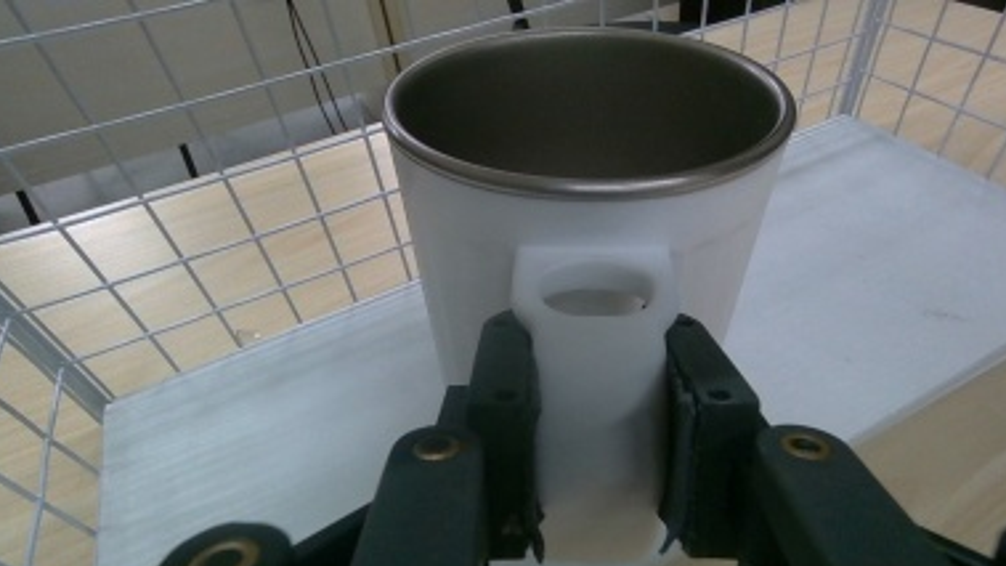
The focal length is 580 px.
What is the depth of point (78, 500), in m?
0.21
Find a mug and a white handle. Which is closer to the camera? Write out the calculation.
Mug: at (590, 139), depth ~ 18.9 cm
White handle: at (593, 296), depth ~ 10.2 cm
Depths: 10.2 < 18.9
Answer: white handle
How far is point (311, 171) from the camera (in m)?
0.35
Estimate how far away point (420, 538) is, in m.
0.06
